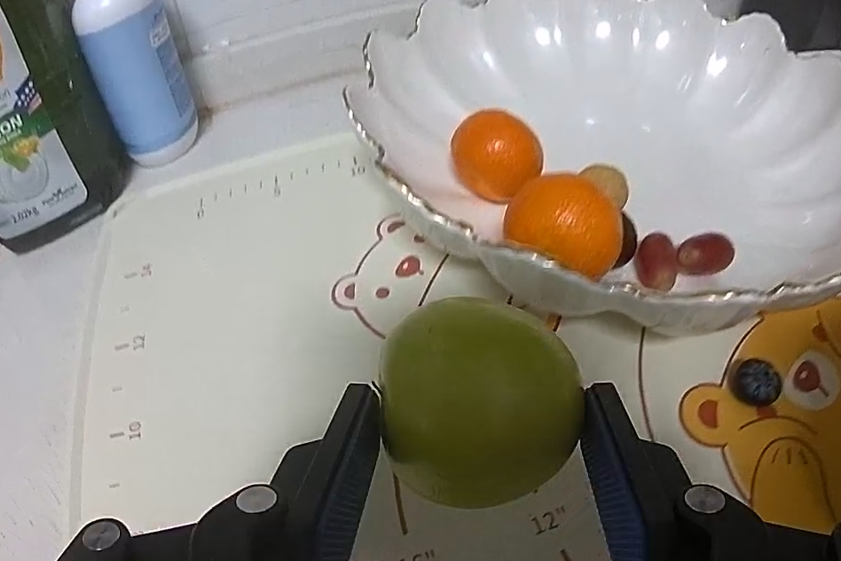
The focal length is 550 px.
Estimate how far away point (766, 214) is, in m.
0.27
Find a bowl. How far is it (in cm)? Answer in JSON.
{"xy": [743, 137], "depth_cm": 30.9}
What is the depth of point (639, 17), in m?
0.34
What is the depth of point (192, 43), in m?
0.34
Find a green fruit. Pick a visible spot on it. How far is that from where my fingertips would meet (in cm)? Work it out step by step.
Where the fingertips would meet: at (478, 399), depth ≈ 13.1 cm
Green fruit: at (483, 398), depth ≈ 9.7 cm
Forward = object depth - fingertip depth = 9.7 - 13.1 = -3.4 cm
Right of the fingertips ≈ 0.1 cm
Down from the fingertips ≈ -0.9 cm
Straight-line distance = sqrt(forward^2 + right^2 + down^2) = sqrt((-3.4)^2 + 0.1^2 + (-0.9)^2) = 3.5 cm
